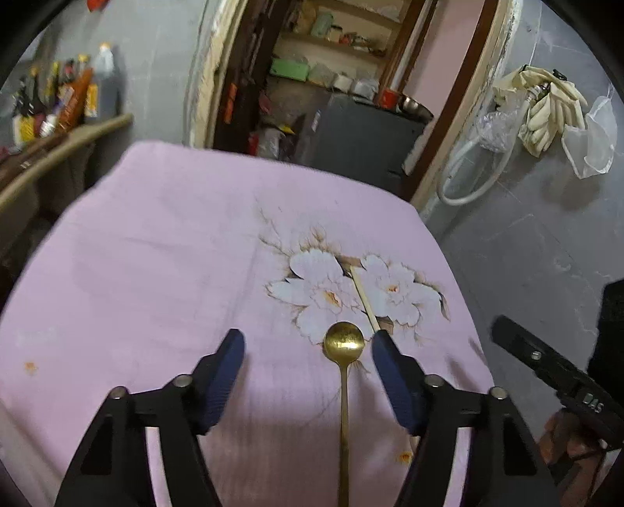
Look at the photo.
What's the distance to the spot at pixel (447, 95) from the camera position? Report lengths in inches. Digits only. 29.4
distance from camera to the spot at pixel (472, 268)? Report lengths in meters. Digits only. 0.586
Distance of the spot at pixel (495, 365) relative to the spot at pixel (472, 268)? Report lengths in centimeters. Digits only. 29.0
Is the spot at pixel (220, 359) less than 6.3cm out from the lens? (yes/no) No.
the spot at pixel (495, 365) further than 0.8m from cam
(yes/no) No.
